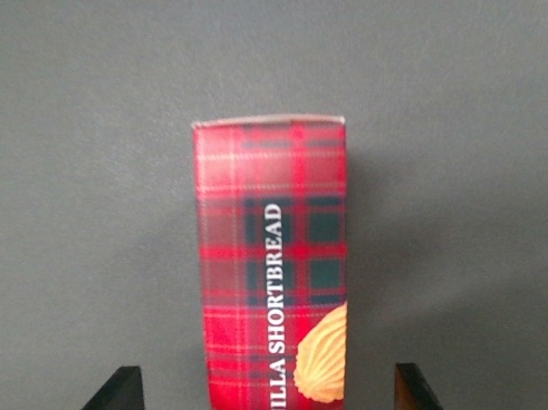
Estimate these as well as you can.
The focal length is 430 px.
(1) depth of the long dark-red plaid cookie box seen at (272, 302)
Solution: The range from the camera to the long dark-red plaid cookie box seen at (272, 302) is 11.1 centimeters.
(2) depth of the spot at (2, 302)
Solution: The range from the camera to the spot at (2, 302) is 23.2 centimeters.
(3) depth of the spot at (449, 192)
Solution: The range from the camera to the spot at (449, 192) is 20.7 centimeters.
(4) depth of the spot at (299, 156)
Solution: The range from the camera to the spot at (299, 156) is 10.8 centimeters.
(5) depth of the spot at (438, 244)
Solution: The range from the camera to the spot at (438, 244) is 20.8 centimeters.
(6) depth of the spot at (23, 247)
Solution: The range from the camera to the spot at (23, 247) is 23.0 centimeters.
